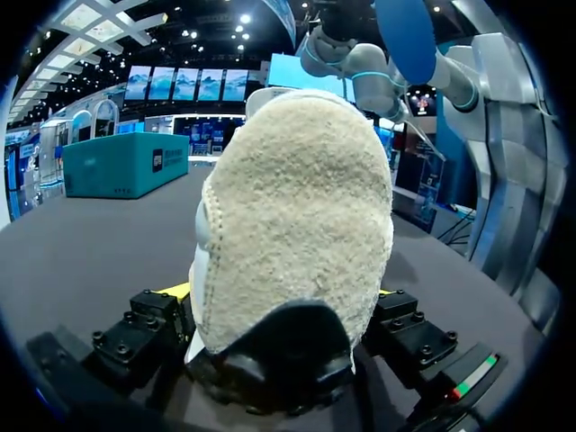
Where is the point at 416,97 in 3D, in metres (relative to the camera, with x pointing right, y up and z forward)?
(3.012, 2.649, 2.859)

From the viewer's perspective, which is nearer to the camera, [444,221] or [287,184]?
[287,184]

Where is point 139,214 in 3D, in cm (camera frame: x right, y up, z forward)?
(-23.2, 0.1, 24.8)

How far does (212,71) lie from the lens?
13.400 feet

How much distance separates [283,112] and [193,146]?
565.9cm

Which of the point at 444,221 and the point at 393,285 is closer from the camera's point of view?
the point at 393,285

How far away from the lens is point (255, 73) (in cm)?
428.5

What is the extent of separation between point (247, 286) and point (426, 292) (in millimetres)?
199

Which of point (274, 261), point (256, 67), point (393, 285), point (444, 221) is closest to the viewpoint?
point (274, 261)

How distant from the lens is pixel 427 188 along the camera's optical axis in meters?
1.833

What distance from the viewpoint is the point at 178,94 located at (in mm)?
4135

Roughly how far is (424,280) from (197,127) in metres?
5.732

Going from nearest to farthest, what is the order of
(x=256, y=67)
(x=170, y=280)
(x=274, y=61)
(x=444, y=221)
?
1. (x=170, y=280)
2. (x=444, y=221)
3. (x=274, y=61)
4. (x=256, y=67)

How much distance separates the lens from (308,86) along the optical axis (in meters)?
1.863

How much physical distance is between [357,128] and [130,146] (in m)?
0.404

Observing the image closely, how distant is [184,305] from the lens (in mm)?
72

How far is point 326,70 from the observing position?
35.4cm

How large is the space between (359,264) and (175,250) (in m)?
0.190

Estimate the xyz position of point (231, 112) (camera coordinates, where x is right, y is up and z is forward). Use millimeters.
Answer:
(-1423, 2917, 4684)

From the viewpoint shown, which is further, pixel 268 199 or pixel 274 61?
pixel 274 61

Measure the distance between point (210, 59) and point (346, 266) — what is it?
6.329 metres

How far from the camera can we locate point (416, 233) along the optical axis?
307 mm

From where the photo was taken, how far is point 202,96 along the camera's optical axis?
4331mm
